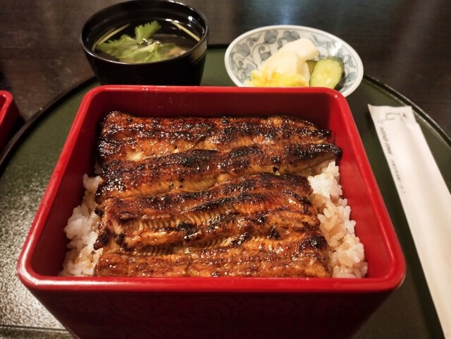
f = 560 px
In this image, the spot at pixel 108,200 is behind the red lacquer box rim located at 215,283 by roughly 4.7 cm.
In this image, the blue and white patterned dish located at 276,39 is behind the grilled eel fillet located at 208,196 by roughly 14.6 cm.
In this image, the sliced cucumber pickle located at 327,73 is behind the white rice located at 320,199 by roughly 9.5 cm.
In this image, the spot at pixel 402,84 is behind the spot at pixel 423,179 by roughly 9.8 cm.
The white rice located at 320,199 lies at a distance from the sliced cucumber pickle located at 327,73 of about 12.7 cm.
